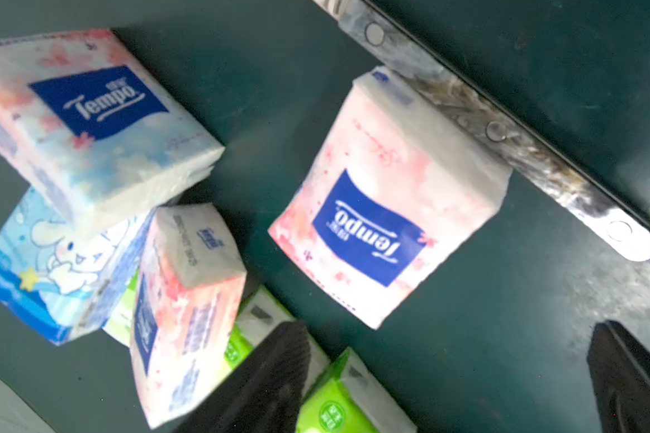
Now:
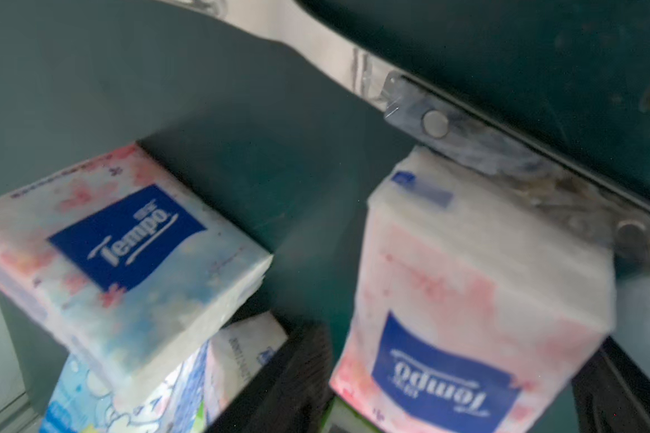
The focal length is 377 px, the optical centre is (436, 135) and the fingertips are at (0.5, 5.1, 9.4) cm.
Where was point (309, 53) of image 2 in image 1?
out of view
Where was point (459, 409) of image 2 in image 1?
[376, 254]
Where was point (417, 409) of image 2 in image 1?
[343, 251]
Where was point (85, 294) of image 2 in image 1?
[59, 134]
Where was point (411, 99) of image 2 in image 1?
[360, 12]
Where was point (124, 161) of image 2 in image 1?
[99, 41]
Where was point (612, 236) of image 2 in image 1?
[484, 132]
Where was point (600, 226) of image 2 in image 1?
[477, 124]
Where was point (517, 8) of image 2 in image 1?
out of view
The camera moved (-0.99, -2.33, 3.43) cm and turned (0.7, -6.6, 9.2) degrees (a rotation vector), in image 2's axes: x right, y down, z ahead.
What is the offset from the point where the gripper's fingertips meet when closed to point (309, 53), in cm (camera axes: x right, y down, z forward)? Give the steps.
In image 1: out of view, so can't triangulate
Estimated depth ≈ 9.4 cm
Right of the camera ≈ -3.2 cm
Down from the camera ≈ -1.9 cm
Offset = (right, down, depth) − fingertips = (-3.2, -1.9, 9.4) − (0.5, 5.1, 9.4) = (-3.7, -7.0, 0.0) cm
If I closed now, would that point be between the fingertips? no
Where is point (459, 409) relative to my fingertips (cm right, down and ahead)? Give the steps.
In image 1: (376, 254)
Lens distortion: small
Without the rotation = (376, 254) rotated by (-0.7, 6.6, -9.2) degrees = (440, 263)
Disparity in y = 263 − 409 = -146 px
Pixels from centre = 263 − 135 = 128 px
Depth = (focal length × move down − pixels from centre × move ahead) ÷ disparity = (377 × (-2.33) − 128 × 3.43) ÷ (-146) = (-878.41 − 439.04) ÷ (-146) = -1317.45 ÷ (-146) = 9.0 cm
Right of the camera ≈ 0.6 cm
Down from the camera ≈ 6.1 cm
Offset = (right, down, depth) − fingertips = (0.6, 6.1, 9.0) − (0.5, 5.1, 9.4) = (0.1, 1.0, -0.4) cm
If I closed now, would that point be between the fingertips? yes
